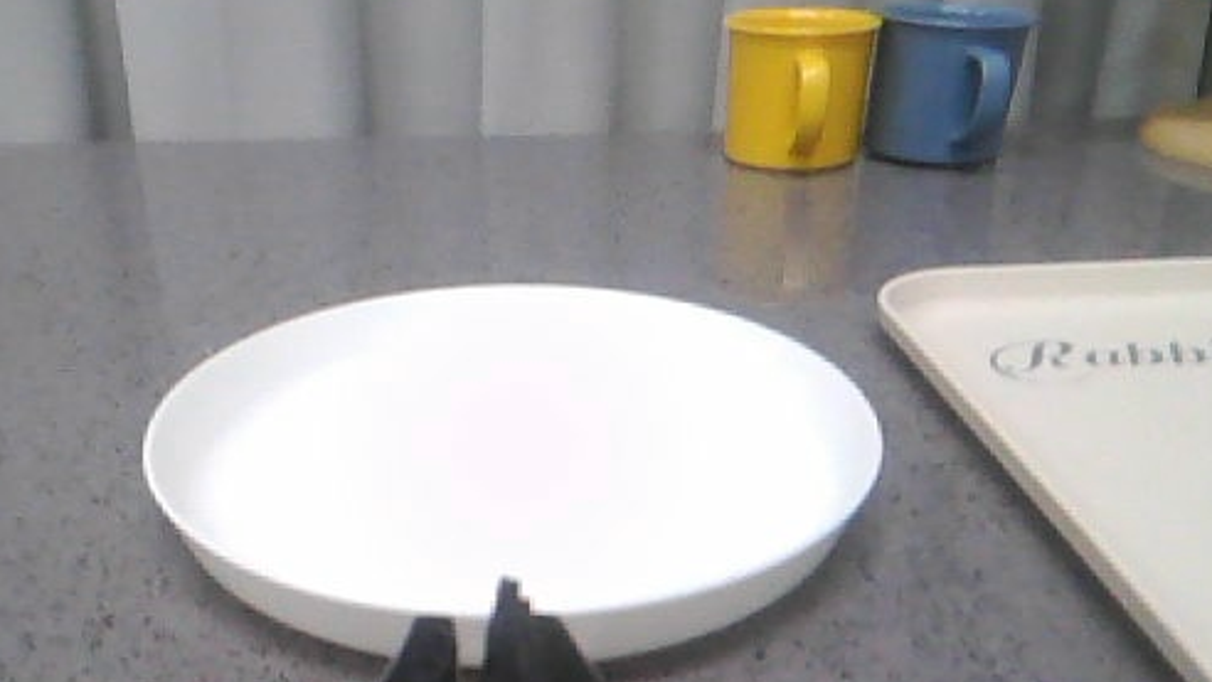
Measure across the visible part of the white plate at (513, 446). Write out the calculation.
Physical size ≈ 16.5 cm
Edges: (144, 476), (880, 476)
Size in the image = 880 - 144 = 736 px
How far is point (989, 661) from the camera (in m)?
0.242
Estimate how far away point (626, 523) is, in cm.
29.2
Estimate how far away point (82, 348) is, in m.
0.412
